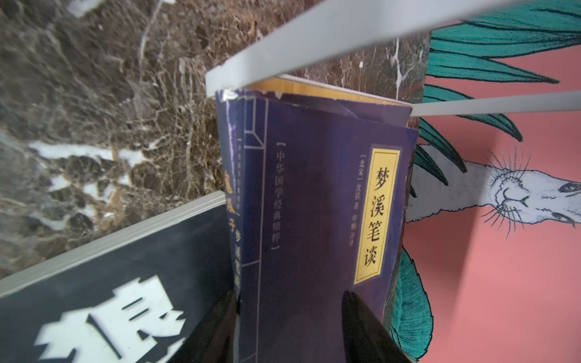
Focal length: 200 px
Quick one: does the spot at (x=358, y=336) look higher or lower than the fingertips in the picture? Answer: lower
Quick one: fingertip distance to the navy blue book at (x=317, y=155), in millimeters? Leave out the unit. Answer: 68
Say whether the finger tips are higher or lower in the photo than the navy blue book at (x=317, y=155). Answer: lower
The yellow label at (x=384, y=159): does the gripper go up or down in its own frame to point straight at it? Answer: up
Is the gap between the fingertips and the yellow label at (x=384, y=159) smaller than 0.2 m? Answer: yes
